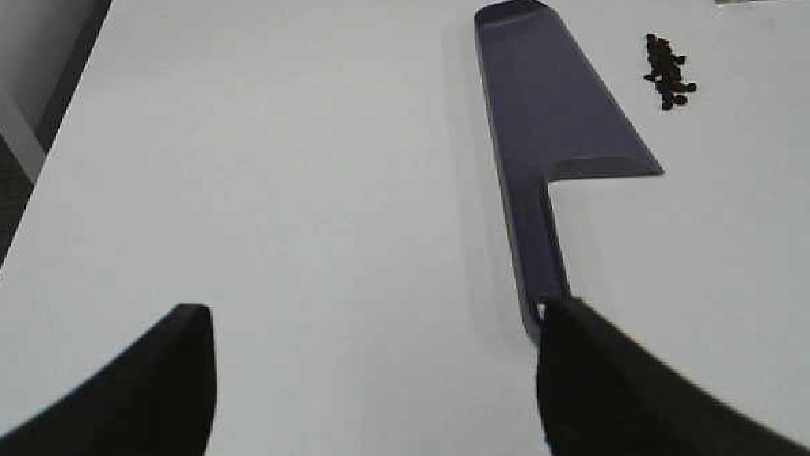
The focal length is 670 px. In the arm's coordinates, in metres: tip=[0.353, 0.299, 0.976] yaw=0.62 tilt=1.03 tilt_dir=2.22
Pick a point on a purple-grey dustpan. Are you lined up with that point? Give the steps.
Purple-grey dustpan: at (552, 109)
Going straight down, the gripper lands: below the picture
Offset right in the picture ~ 0.134 m
Offset up in the picture ~ 0.312 m
Picture right, in the arm's axes = (cos(yaw), sin(yaw)) = (cos(0.62), sin(0.62)) = (0.814, 0.581)
Picture up, in the arm's axes = (-sin(yaw), cos(yaw)) = (-0.581, 0.814)
Move = offset right * picture right + offset up * picture up = 0.134 * (0.814, 0.581) + 0.312 * (-0.581, 0.814) = (-0.072, 0.332) m
Target = tip + move = (0.353, 0.299) + (-0.072, 0.332) = (0.281, 0.631) m
Length of the move = sqrt((-0.072)**2 + 0.332**2) = 0.340 m
Lined up (within 0.02 m)? 0.340 >= 0.02, so no
